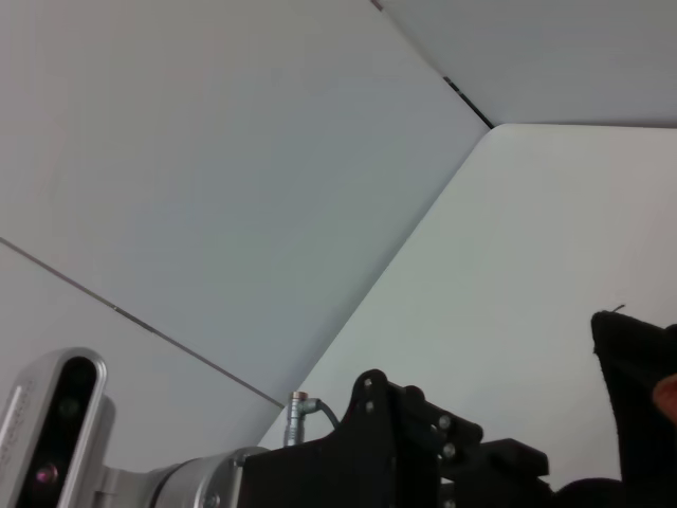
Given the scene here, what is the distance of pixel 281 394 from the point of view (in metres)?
0.71

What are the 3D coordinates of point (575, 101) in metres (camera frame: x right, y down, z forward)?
(0.210, -0.141, 0.588)

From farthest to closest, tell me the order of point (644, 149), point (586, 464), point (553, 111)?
point (553, 111)
point (644, 149)
point (586, 464)

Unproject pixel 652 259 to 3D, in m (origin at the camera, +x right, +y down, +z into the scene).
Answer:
(0.217, 0.003, 0.459)

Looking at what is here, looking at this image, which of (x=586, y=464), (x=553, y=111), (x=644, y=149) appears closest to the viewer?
(x=586, y=464)

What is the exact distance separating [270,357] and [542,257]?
1.017 feet

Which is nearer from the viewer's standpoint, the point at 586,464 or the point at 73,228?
the point at 586,464

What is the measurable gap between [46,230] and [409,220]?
14.73 inches

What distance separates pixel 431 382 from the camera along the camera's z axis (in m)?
0.56

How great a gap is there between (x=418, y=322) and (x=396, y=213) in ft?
0.50

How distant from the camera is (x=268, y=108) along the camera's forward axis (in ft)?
2.08

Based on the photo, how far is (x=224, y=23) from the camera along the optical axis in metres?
0.60

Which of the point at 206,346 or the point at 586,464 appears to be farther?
the point at 206,346

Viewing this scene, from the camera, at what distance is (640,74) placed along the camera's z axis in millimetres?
499

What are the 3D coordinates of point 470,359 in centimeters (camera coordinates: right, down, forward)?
(10.4, 8.7, 53.7)

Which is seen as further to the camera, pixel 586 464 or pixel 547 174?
pixel 547 174

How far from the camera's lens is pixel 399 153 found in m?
0.70

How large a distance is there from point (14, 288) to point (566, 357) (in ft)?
1.53

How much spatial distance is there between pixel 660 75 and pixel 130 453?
0.59 m

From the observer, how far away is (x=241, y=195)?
64.1 cm

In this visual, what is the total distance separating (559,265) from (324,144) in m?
0.27

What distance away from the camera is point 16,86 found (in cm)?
54.0

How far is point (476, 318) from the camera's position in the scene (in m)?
0.56
